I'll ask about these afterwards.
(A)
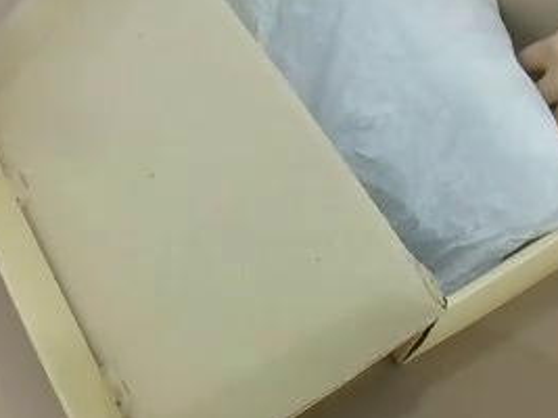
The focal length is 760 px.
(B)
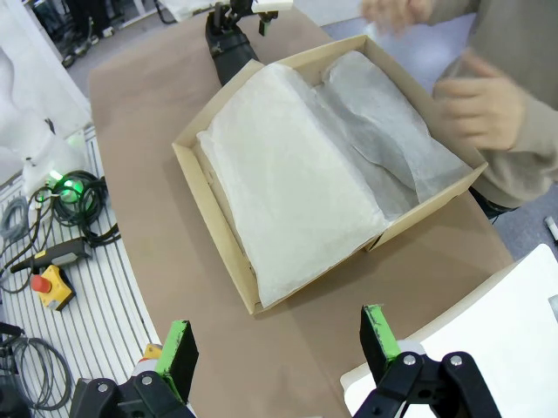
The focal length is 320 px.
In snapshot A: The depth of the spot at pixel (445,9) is forty-six centimetres.
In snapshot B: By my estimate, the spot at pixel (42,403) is fifty centimetres from the camera.
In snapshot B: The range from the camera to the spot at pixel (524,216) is one hundred eighteen centimetres.
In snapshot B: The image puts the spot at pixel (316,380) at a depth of forty-one centimetres.
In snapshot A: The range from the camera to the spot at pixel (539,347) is forty-six centimetres.
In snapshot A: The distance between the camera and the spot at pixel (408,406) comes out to forty-five centimetres.
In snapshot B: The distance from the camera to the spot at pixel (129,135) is sixty-seven centimetres.
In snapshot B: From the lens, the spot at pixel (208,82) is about sixty-six centimetres away.
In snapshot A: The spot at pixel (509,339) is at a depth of forty-six centimetres.
